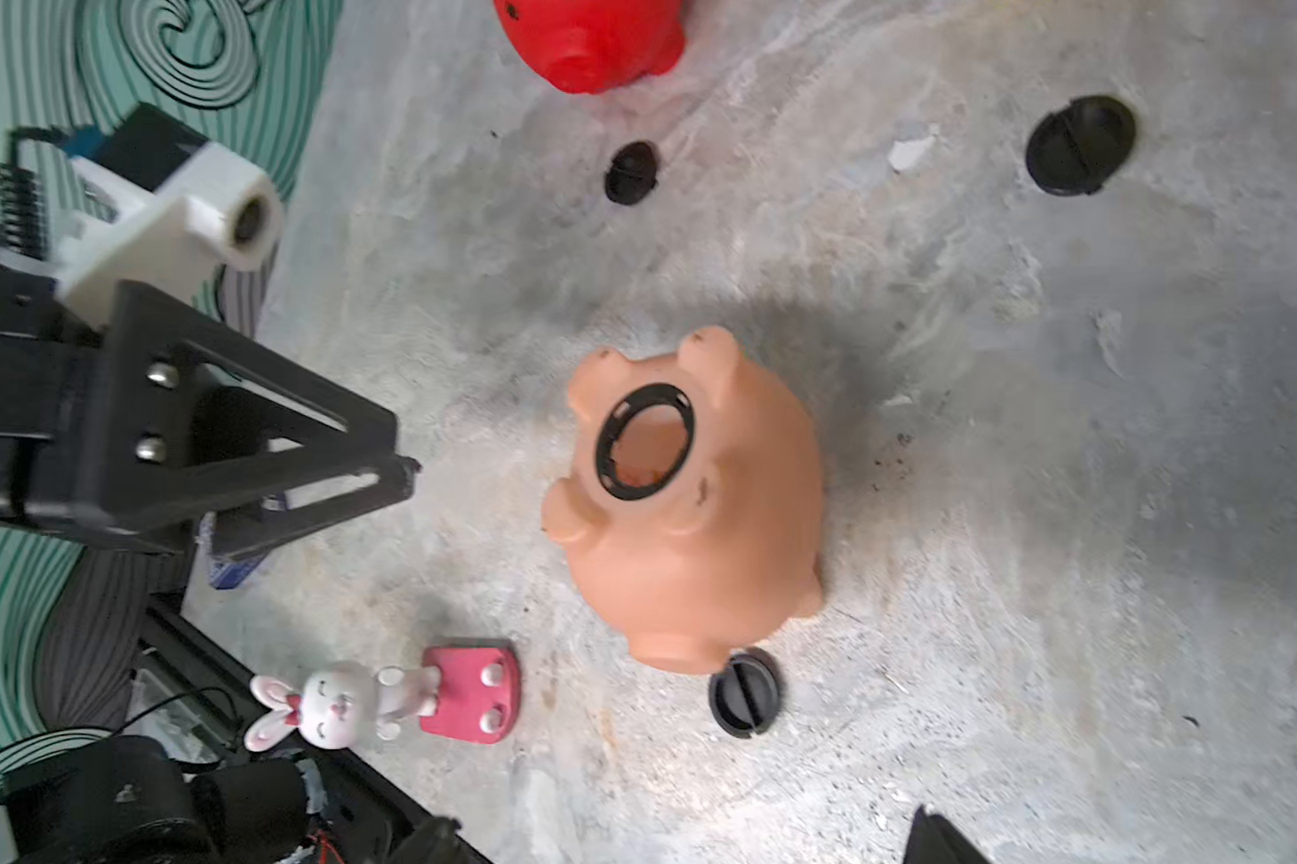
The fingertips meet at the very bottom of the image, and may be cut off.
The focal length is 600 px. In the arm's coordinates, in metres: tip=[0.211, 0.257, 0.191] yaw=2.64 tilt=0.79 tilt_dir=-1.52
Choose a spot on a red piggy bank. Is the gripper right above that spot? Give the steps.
Red piggy bank: at (596, 35)
Where the gripper would land: (878, 713)
Gap right in the picture ≈ -0.111 m
Gap up in the picture ≈ 0.313 m
Picture right, in the arm's axes = (cos(yaw), sin(yaw)) = (cos(2.64), sin(2.64)) = (-0.877, 0.481)
Picture up, in the arm's axes = (-sin(yaw), cos(yaw)) = (-0.481, -0.877)
Move = gap right × picture right + gap up × picture up = -0.111 × (-0.877, 0.481) + 0.313 × (-0.481, -0.877) = (-0.053, -0.328) m
Goal = tip + move = (0.211, 0.257) + (-0.053, -0.328) = (0.158, -0.071) m
Distance to move = √((-0.053)² + (-0.328)²) = 0.332 m
Lined up (within 0.02 m)? 0.332 ≥ 0.02, so no
